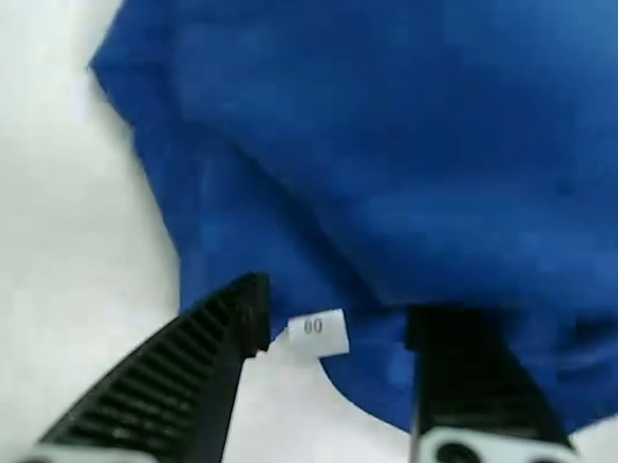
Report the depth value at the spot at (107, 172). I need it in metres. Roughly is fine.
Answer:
0.18 metres
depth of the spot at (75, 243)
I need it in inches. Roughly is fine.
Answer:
7 inches
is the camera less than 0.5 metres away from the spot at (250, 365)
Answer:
yes
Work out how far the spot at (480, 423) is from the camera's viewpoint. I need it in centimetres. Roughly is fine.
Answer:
8 centimetres
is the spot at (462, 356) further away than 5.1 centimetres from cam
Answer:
yes
